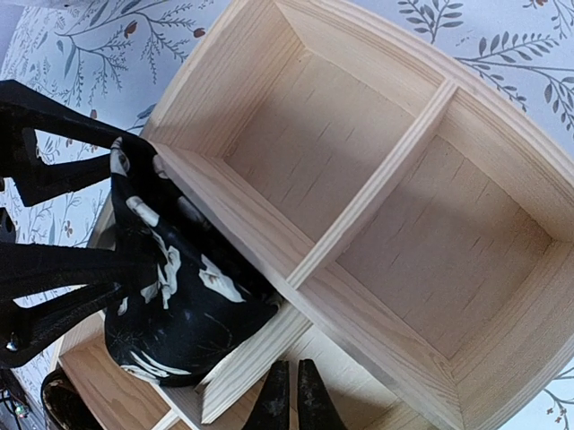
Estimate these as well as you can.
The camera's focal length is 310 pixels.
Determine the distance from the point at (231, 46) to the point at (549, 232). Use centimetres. 14.9 cm
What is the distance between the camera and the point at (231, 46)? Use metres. 0.101 m
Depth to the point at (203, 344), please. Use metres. 0.087 m
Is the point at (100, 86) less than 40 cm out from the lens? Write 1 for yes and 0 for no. 1
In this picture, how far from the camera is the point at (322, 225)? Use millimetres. 136 mm
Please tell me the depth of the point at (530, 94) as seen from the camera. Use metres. 0.101 m
